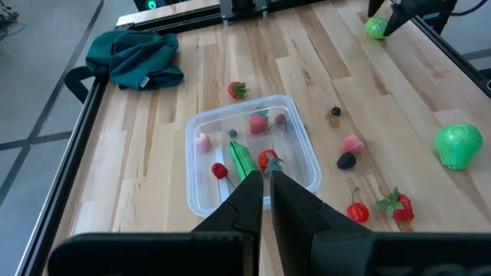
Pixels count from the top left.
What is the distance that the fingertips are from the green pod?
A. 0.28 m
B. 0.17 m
A. 0.28 m
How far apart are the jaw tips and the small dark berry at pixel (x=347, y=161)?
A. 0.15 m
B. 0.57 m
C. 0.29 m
C. 0.29 m
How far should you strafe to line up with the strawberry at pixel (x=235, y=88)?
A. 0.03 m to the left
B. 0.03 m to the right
A. 0.03 m to the left
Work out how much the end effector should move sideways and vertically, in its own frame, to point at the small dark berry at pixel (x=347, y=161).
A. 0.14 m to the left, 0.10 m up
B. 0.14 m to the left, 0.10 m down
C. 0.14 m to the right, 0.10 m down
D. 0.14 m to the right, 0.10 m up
C. 0.14 m to the right, 0.10 m down
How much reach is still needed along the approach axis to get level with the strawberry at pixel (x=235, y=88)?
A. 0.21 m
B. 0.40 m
B. 0.40 m
